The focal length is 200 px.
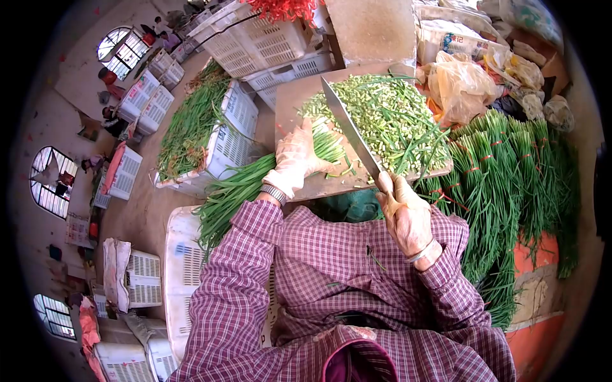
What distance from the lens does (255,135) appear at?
112.1 centimetres

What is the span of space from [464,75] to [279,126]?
780mm

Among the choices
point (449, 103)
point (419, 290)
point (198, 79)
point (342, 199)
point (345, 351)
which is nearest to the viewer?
point (345, 351)

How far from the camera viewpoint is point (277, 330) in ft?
1.326

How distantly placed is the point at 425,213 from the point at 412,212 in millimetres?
24

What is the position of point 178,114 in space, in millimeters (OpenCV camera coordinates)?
(-773, -452, 889)

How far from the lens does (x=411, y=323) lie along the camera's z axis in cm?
28.5

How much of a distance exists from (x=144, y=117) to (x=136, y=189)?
2.884ft

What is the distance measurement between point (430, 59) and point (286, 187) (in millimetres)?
1240

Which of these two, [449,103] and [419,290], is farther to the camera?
[449,103]

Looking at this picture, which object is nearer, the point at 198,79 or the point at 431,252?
the point at 431,252

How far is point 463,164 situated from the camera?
0.532 m

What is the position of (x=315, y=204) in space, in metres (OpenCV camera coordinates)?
(0.019, 0.051, 0.838)

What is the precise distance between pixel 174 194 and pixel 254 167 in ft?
3.913

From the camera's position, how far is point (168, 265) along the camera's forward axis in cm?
57.8

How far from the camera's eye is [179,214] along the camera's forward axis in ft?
2.117

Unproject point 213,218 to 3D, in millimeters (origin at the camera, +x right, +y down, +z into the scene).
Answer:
(-237, 64, 431)

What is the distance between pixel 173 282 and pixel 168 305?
0.100m

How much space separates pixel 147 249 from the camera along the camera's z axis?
1153 mm

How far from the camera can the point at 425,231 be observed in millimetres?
250

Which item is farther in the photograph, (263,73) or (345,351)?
(263,73)

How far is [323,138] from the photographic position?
0.378 metres

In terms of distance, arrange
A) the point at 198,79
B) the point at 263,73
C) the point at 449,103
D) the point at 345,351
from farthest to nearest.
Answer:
the point at 198,79
the point at 263,73
the point at 449,103
the point at 345,351
